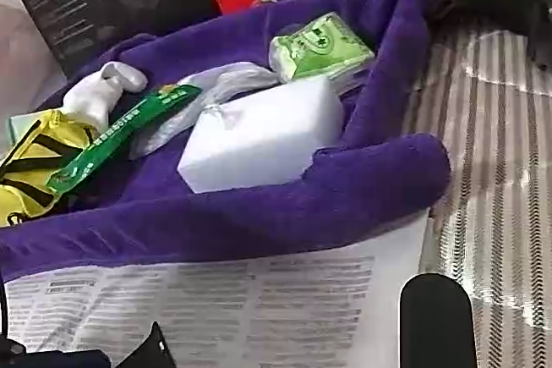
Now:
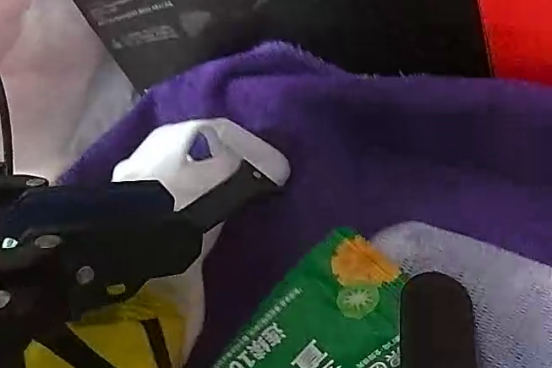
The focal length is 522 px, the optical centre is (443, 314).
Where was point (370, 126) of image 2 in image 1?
[177, 50]
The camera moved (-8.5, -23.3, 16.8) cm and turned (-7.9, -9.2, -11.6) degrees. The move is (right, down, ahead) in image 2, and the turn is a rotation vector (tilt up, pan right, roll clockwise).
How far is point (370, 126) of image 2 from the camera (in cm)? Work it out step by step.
Same point in image 1: (177, 50)
Lens distortion: too large to triangulate
Estimated depth ~ 17.0 cm
